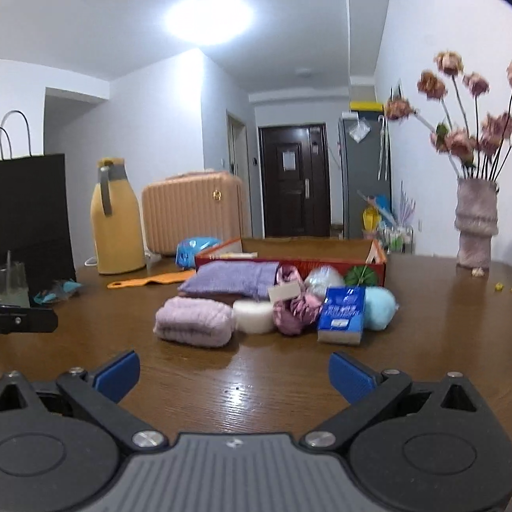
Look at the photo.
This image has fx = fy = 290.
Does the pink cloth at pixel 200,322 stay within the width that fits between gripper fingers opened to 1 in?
No.
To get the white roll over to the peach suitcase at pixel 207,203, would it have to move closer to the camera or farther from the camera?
farther
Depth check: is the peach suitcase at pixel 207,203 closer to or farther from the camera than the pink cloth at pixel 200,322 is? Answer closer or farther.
farther
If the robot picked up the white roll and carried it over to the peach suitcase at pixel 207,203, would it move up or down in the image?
up
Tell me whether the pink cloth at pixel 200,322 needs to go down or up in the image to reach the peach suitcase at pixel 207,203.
up
